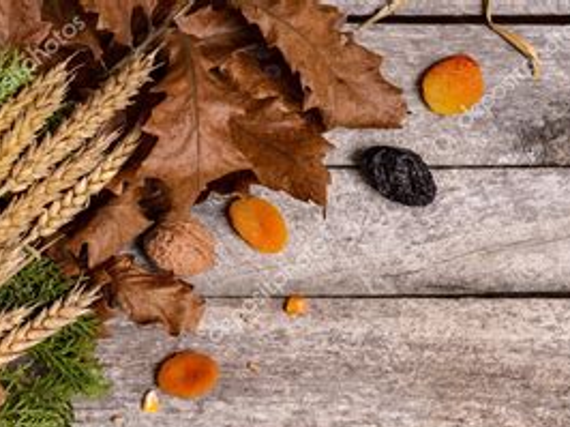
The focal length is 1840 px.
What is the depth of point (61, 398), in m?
0.90
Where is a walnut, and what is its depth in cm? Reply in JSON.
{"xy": [181, 245], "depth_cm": 88.0}
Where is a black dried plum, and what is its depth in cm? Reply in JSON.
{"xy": [399, 174], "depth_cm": 90.2}
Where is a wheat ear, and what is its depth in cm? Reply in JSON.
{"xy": [5, 217], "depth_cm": 82.3}
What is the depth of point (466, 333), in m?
0.92
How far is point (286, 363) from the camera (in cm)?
91.9
